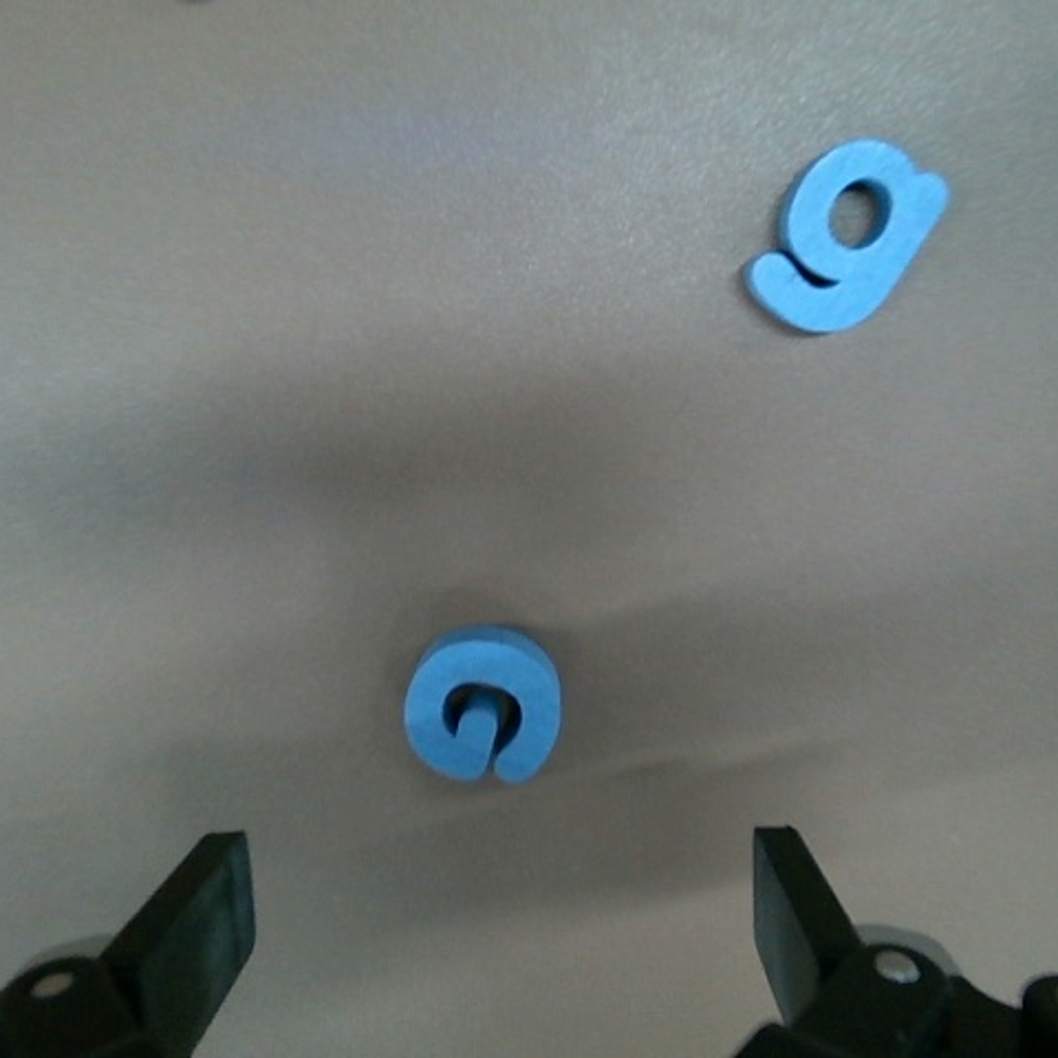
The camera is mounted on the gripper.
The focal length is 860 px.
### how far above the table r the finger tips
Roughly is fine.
22 mm

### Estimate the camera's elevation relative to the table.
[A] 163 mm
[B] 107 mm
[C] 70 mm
A

